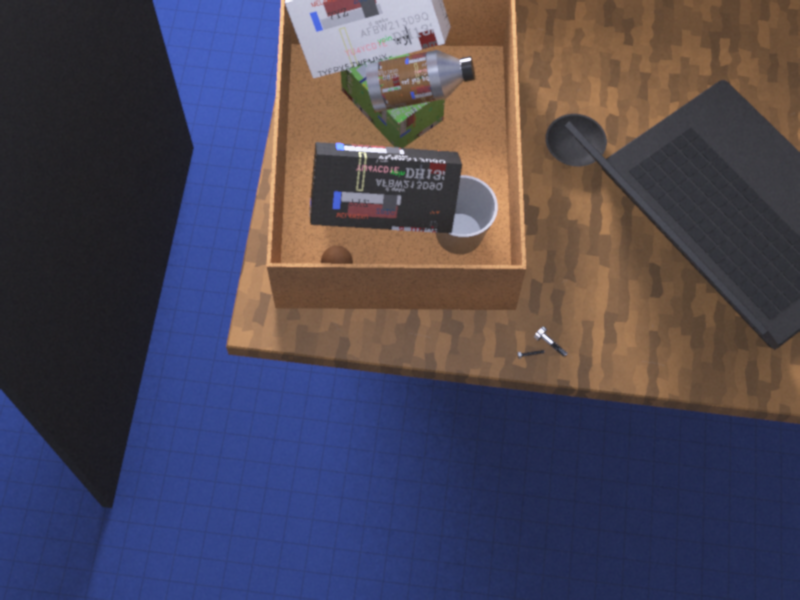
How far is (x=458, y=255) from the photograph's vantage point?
5.014ft

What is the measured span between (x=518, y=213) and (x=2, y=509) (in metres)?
1.374

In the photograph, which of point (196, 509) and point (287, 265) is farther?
point (196, 509)

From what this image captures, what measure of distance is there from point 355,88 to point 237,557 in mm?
1084

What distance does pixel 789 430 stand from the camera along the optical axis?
7.920ft

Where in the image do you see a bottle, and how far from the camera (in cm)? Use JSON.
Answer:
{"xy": [416, 79], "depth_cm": 147.1}

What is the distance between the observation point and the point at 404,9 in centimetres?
146.0

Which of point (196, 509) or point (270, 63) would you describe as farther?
point (270, 63)

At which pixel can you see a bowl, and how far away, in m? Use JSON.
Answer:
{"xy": [567, 143], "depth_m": 1.596}

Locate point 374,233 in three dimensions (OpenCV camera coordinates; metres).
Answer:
(-0.033, -0.085, 1.540)

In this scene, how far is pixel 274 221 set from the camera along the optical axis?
4.708 feet

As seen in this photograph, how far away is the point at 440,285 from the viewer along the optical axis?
143.5 cm

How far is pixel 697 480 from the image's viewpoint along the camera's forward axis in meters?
2.370

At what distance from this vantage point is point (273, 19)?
2810mm

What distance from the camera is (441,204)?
1.417 metres

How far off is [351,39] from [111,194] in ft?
2.459

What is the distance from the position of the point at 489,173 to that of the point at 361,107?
193 millimetres

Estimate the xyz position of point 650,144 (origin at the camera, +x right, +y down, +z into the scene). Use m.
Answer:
(0.330, -0.205, 1.588)

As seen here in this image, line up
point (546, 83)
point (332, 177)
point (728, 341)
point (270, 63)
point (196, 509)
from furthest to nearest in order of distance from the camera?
point (270, 63) → point (196, 509) → point (546, 83) → point (728, 341) → point (332, 177)
